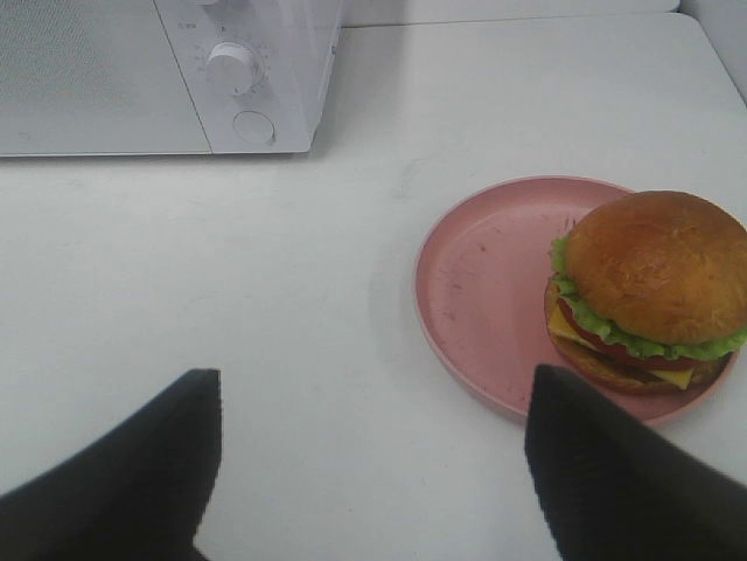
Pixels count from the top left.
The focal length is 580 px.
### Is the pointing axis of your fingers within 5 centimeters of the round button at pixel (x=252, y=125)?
No

